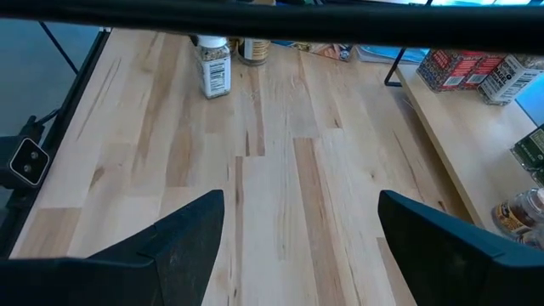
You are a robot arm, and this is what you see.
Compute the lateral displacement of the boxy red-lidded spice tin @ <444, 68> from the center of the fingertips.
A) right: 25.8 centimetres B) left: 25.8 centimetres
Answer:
A
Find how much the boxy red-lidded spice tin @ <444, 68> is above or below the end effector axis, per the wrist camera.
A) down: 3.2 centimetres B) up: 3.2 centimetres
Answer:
B
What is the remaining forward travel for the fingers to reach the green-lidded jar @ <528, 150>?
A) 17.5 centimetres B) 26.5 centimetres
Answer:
B
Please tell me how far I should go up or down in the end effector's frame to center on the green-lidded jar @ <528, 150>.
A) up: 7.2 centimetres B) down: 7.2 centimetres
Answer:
B
